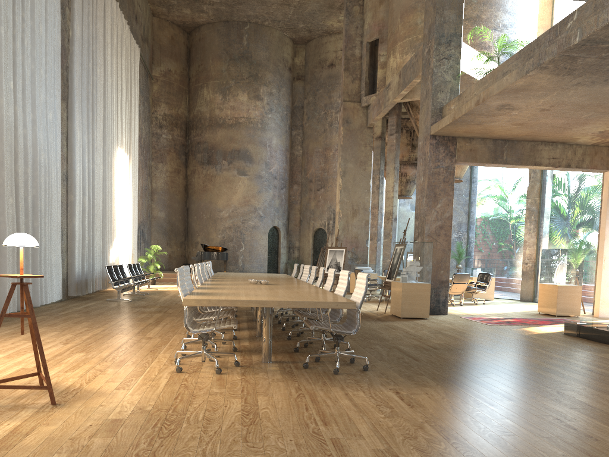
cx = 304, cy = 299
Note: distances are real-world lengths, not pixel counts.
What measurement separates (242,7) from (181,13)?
2865 millimetres

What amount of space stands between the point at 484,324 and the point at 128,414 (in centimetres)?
787

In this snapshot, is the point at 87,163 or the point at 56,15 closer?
the point at 56,15

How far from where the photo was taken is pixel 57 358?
5.62 meters

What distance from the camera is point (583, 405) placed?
4382 millimetres

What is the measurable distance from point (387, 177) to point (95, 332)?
12344mm

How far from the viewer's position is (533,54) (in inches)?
302

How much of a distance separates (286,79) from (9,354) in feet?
72.6

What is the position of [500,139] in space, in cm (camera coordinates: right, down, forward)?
(425, -346, 1135)

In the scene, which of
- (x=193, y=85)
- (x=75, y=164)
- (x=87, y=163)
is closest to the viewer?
(x=75, y=164)

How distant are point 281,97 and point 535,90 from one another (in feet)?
59.9

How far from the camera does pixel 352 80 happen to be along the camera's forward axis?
17.8 meters

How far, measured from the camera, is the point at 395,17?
15.2 metres

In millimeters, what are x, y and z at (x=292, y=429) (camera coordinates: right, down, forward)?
(-82, 883, 3533)

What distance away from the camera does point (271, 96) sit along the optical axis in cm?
2411

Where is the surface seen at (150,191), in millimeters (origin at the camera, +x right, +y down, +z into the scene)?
(-6882, -4782, 23305)

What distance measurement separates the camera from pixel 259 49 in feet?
77.4

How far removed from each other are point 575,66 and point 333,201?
1786cm

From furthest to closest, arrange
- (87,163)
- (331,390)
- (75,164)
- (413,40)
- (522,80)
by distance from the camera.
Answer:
1. (413,40)
2. (87,163)
3. (75,164)
4. (522,80)
5. (331,390)

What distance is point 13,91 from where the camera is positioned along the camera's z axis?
350 inches

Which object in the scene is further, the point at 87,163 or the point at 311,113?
the point at 311,113

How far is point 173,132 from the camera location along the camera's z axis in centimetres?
2418
